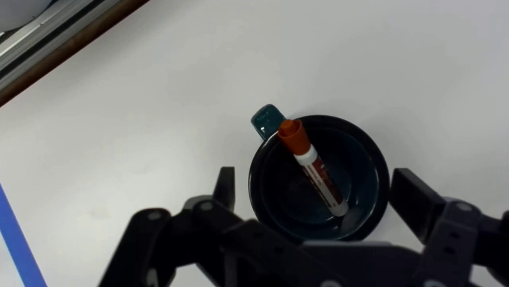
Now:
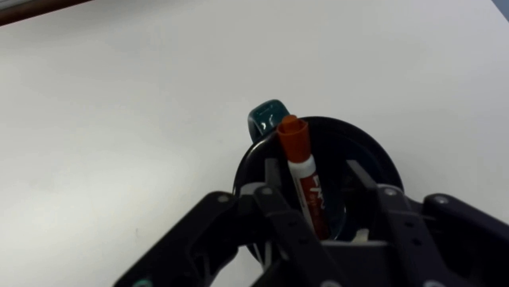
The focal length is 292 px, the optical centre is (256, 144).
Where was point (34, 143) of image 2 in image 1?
[81, 183]
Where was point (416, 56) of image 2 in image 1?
[384, 14]
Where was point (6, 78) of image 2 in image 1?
[40, 135]
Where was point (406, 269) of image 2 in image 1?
on the gripper
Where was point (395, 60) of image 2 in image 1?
[365, 23]
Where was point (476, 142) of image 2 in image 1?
[454, 83]
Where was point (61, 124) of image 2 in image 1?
[96, 161]
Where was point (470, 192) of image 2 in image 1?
[454, 130]
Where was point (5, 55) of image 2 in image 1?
[32, 115]
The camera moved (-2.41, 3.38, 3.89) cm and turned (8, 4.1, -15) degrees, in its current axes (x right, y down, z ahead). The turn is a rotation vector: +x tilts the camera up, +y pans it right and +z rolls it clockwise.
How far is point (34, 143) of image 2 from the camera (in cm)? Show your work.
In image 1: (81, 183)
Lens distortion: small
Corrected for the turn = (81, 183) rotated by (-8, -4.1, 15) degrees = (38, 175)
Parallax in y = 175 - 143 = 32 px
Pixels from centre = 175 - 144 = 31 px
Depth = (focal length · move down - pixels from centre · move ahead) / parallax = (292 · 3.38 - 31 · 3.89) / 32 = (986.96 - 120.59) / 32 = 866.37 / 32 = 27.1 cm
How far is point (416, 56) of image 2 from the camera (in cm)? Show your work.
In image 1: (384, 14)
Lens distortion: small
Corrected for the turn = (384, 14) rotated by (-8, -4.1, 15) degrees = (377, 94)
Parallax in x = 377 - 416 = -39 px
Pixels from centre = 377 - 256 = 121 px
Depth = (focal length · move right - pixels from centre · move ahead) / parallax = (292 · (-2.41) - 121 · 3.89) / (-39) = (-703.72 - 470.69) / (-39) = -1174.41 / (-39) = 30.1 cm
